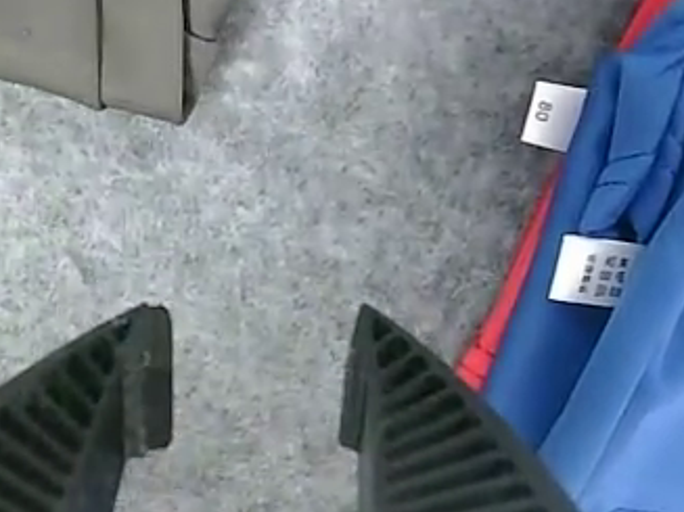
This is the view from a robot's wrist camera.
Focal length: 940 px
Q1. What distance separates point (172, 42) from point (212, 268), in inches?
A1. 2.2 inches.

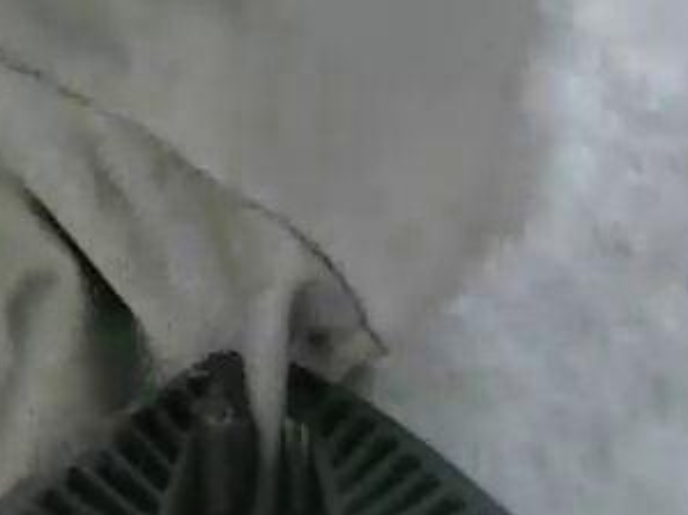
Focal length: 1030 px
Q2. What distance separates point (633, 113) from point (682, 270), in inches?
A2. 1.1 inches.

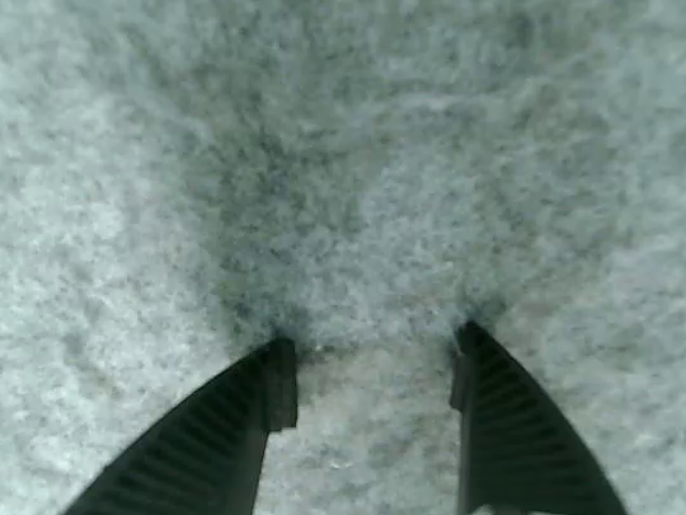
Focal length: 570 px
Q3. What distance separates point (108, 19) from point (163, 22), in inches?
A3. 0.4 inches.

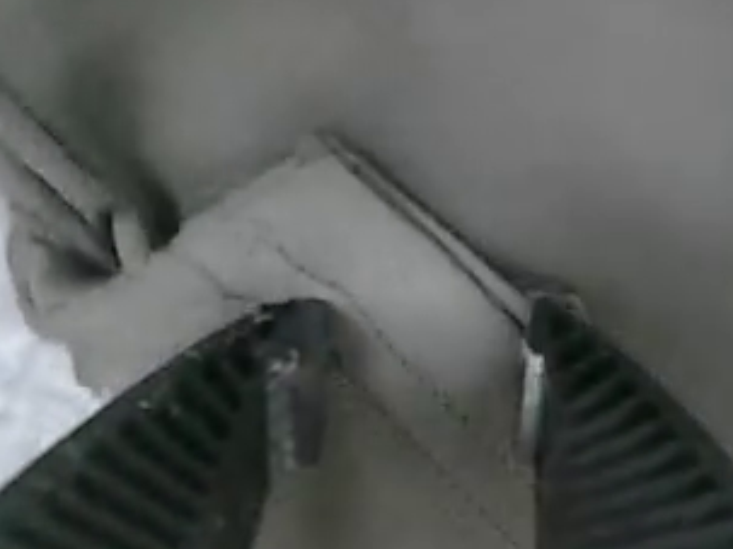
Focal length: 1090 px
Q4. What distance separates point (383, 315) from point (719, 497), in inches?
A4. 1.6 inches.

